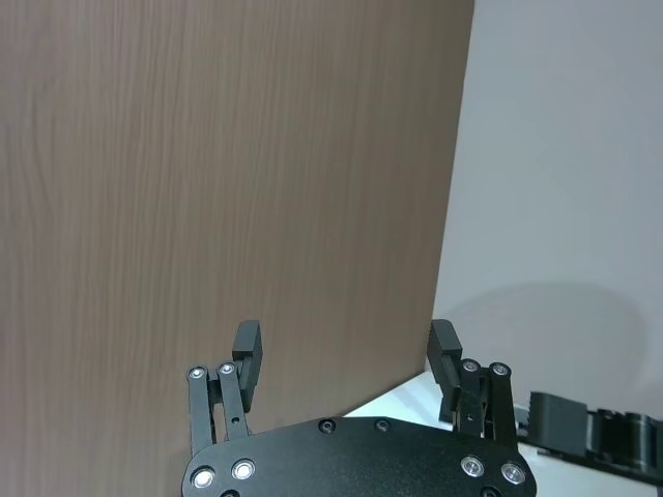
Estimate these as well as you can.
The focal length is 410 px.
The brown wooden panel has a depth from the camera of 354mm.
